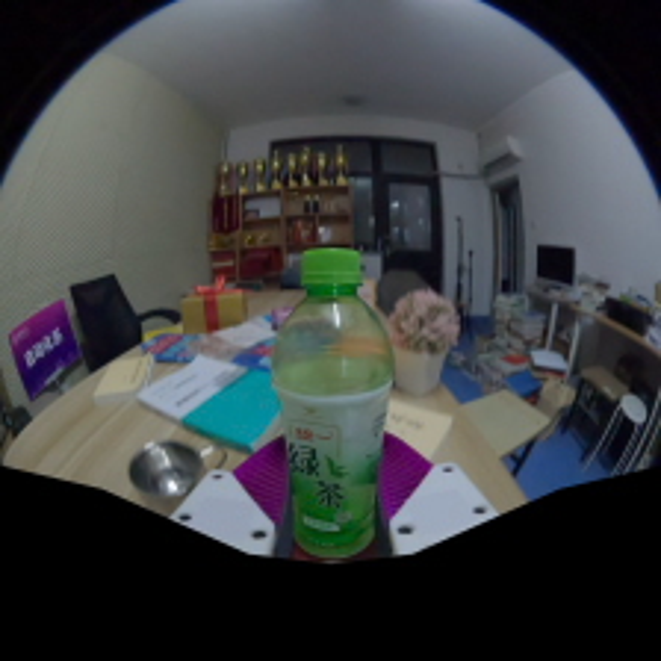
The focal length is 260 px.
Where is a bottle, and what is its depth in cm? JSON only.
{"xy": [334, 414], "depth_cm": 9.2}
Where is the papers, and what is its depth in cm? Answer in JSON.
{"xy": [184, 385], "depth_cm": 35.1}
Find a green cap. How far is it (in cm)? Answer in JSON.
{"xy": [334, 270], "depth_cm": 9.8}
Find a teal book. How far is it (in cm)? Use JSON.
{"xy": [237, 408], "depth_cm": 30.1}
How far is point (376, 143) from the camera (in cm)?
258.7
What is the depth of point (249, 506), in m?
0.071
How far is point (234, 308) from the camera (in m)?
0.731
